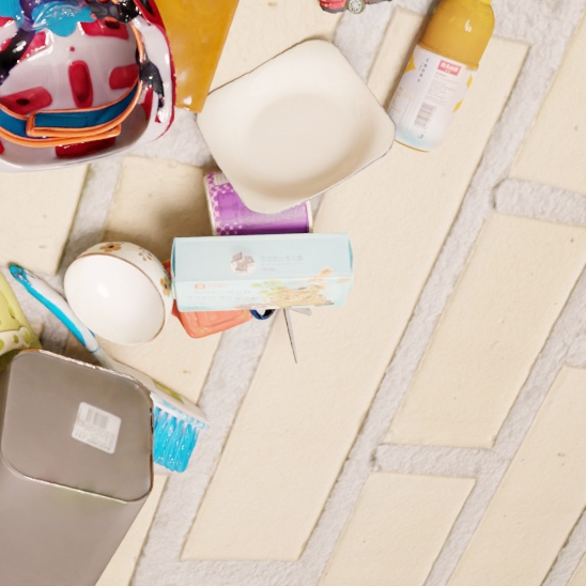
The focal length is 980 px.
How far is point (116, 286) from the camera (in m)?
0.972
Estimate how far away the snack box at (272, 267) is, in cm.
96.1
